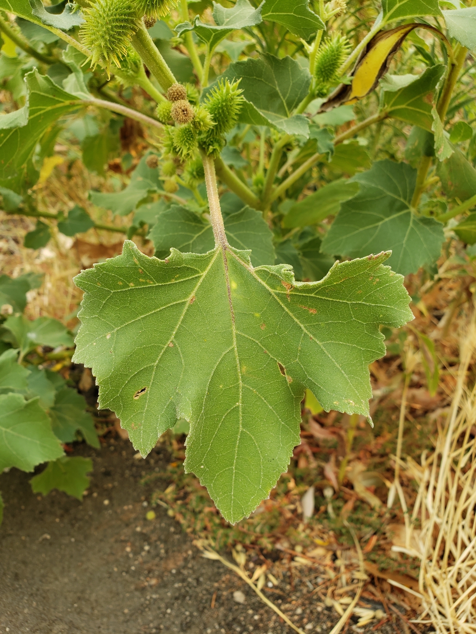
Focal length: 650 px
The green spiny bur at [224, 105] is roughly 1.4 cm across.
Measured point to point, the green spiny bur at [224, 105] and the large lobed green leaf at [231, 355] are 9.4 cm apart.
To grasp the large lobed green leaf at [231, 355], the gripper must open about 11.2 cm.
